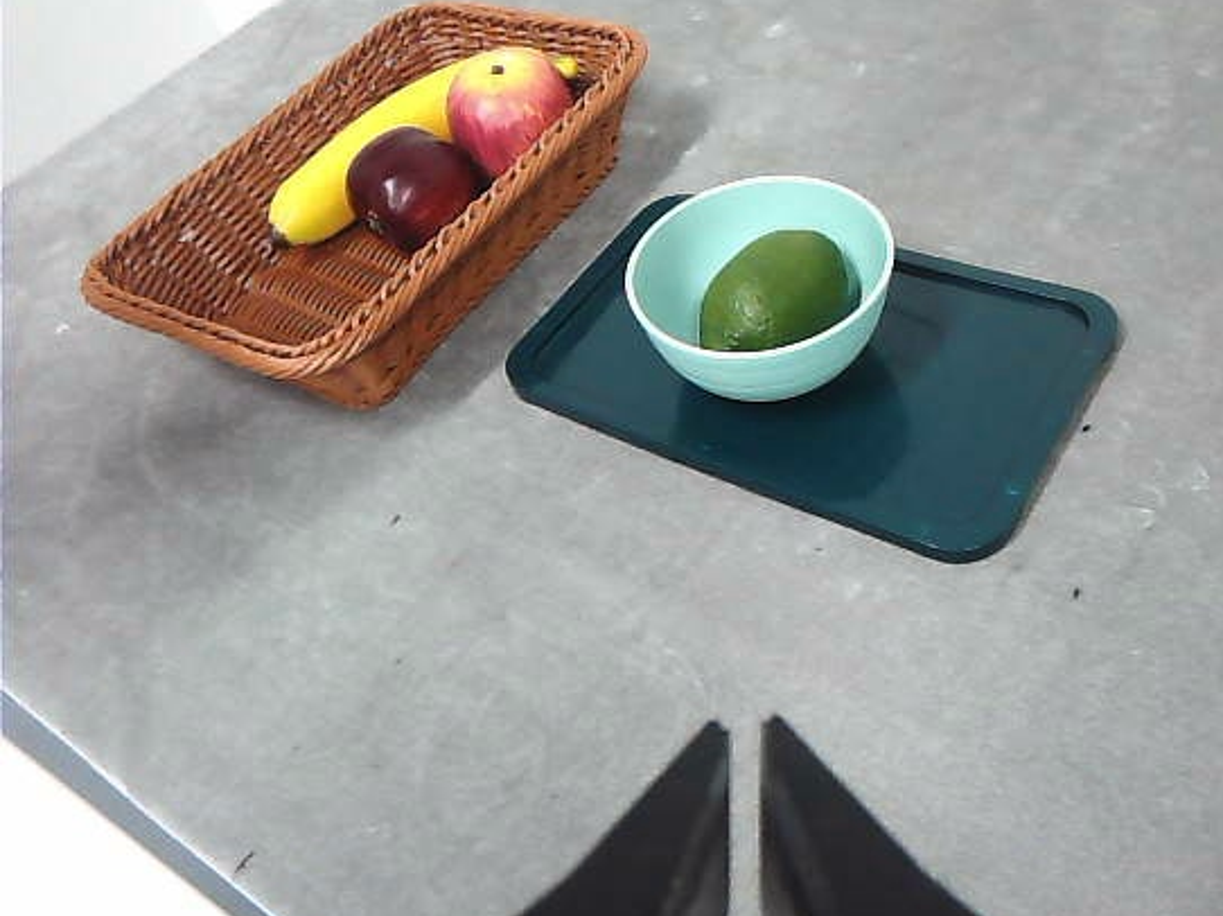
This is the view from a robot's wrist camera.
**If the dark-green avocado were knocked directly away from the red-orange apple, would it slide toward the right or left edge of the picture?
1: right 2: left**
1

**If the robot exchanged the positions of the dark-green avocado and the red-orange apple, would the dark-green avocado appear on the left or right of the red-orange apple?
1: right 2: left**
2

